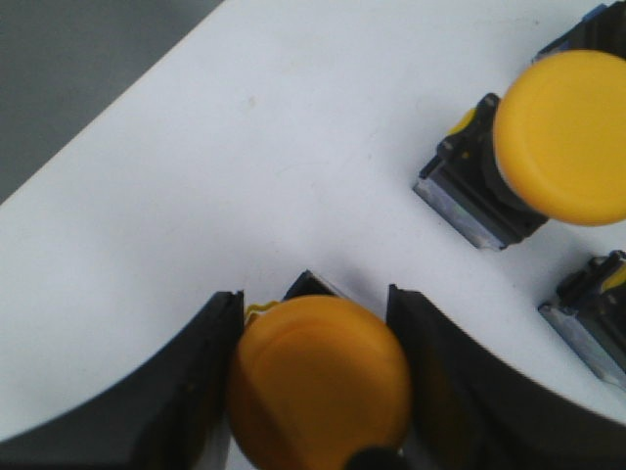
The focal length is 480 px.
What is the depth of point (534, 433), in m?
0.064
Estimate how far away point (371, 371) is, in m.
0.097
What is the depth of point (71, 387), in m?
0.165
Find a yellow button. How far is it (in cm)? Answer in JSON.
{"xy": [559, 124], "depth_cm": 10.1}
